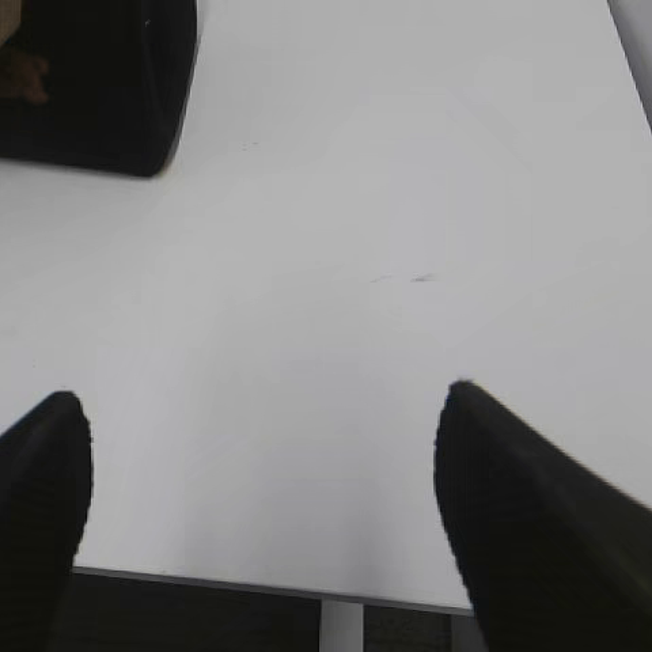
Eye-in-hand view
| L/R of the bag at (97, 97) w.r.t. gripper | left |
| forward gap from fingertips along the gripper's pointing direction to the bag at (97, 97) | 28.0 cm |
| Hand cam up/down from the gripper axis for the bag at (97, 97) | up |
